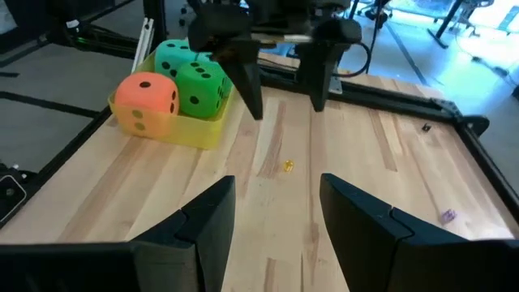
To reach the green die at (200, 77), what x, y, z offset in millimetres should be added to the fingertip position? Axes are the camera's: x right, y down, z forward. (-109, -136, 345)
